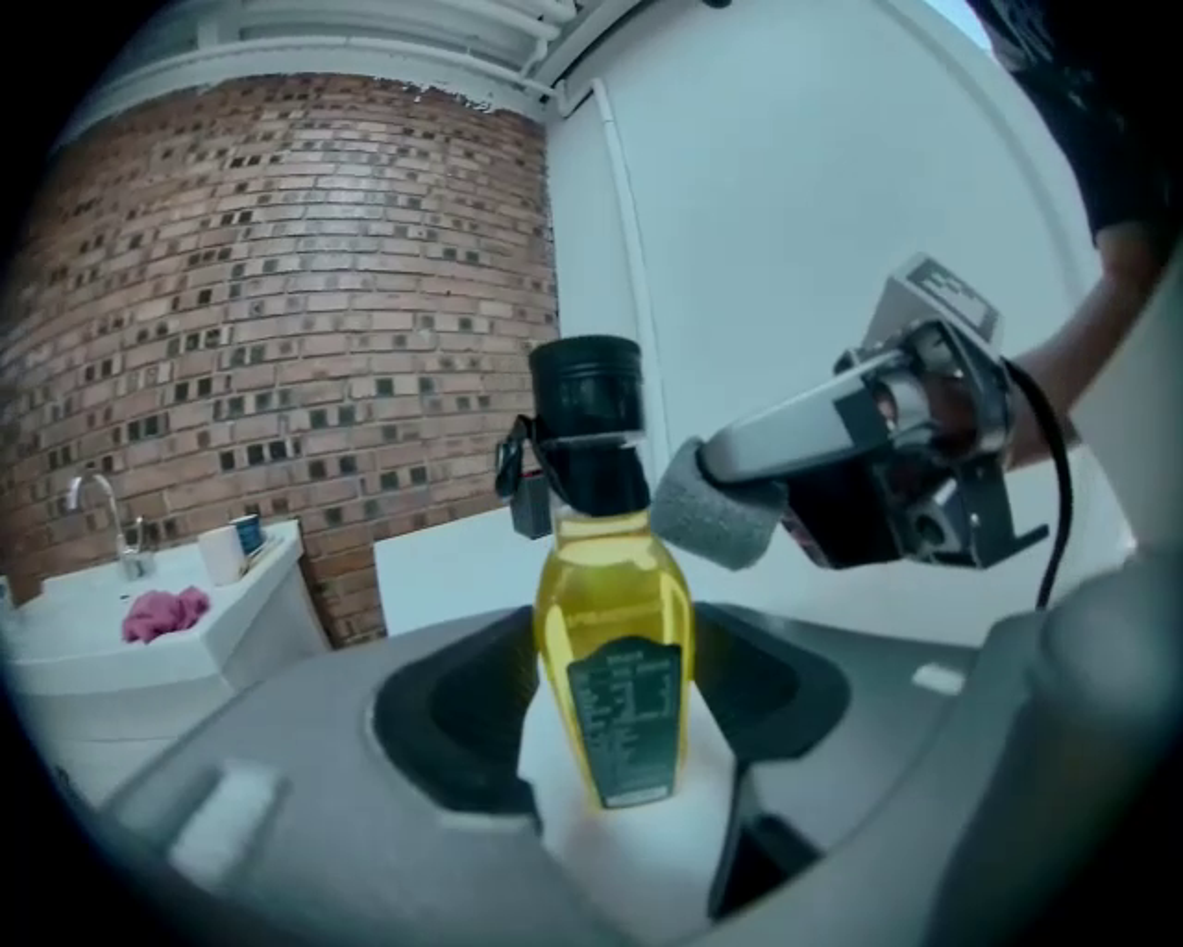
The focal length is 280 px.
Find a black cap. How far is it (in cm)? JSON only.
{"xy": [585, 376], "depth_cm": 7.0}
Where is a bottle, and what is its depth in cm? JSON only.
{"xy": [614, 616], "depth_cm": 7.3}
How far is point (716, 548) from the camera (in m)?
0.119
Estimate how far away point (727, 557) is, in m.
0.119
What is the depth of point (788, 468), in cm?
9.8
